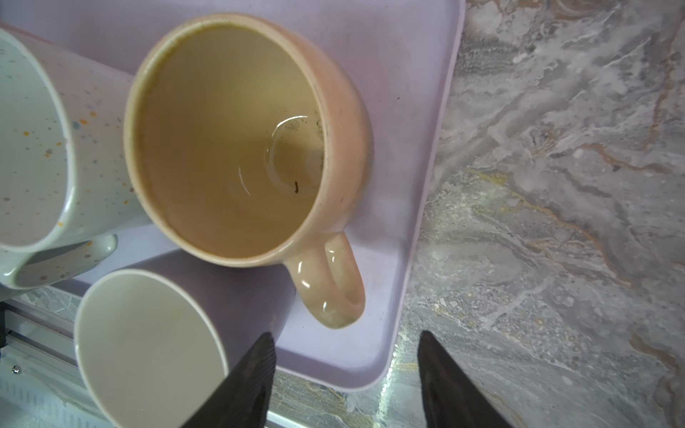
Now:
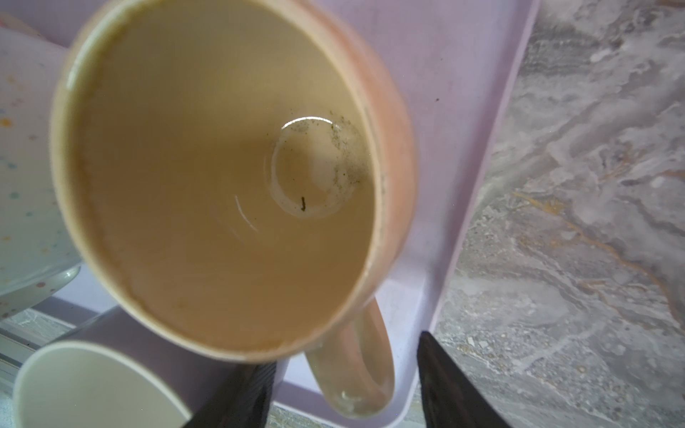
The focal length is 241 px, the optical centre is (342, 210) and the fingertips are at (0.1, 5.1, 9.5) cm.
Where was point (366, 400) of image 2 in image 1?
[340, 312]
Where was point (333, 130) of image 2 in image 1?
[318, 125]
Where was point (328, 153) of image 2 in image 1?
[315, 144]
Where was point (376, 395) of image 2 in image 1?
[349, 310]
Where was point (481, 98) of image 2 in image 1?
[431, 95]
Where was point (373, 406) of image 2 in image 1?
[346, 317]
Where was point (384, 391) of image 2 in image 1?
[356, 309]
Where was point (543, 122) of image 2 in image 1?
[483, 111]
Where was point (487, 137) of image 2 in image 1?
[435, 123]
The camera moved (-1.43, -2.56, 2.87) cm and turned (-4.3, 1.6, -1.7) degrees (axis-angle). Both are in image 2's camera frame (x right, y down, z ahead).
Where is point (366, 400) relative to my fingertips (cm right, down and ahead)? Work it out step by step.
Match in image 1: (340, 312)
Lens distortion: small
Without the rotation = (340, 312) rotated by (4.3, -1.6, 1.7) degrees = (331, 291)
Disparity in y = 291 − 400 = -109 px
Pixels from centre = 291 − 210 = 81 px
Depth = (focal length × move down − pixels from centre × move ahead) / disparity = (241 × (-2.56) − 81 × 2.87) / (-109) = (-616.96 − 232.47) / (-109) = -849.43 / (-109) = 7.8 cm
Right of the camera ≈ 0.8 cm
Down from the camera ≈ 5.8 cm
From the fingertips = (right, down, depth) − fingertips = (0.8, 5.8, 7.8) − (0.1, 5.1, 9.5) = (0.7, 0.7, -1.7) cm
Is that point where the fingertips would close? yes
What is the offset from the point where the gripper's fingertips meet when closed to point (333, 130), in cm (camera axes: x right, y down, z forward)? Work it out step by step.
Match in image 1: (318, 125)
Lens distortion: small
Without the rotation = (318, 125) rotated by (4.3, -1.6, 1.7) degrees = (313, 103)
Disparity in y = 103 − 130 = -27 px
Pixels from centre = 103 − 210 = -107 px
Depth = (focal length × move down − pixels from centre × move ahead) / disparity = (241 × (-2.56) − (-107) × 2.87) / (-27) = (-616.96 − (-307.09)) / (-27) = -309.87 / (-27) = 11.5 cm
Right of the camera ≈ -0.4 cm
Down from the camera ≈ -3.6 cm
From the fingertips = (right, down, depth) − fingertips = (-0.4, -3.6, 11.5) − (0.1, 5.1, 9.5) = (-0.5, -8.7, 2.0) cm
Is that point where the fingertips would close? no
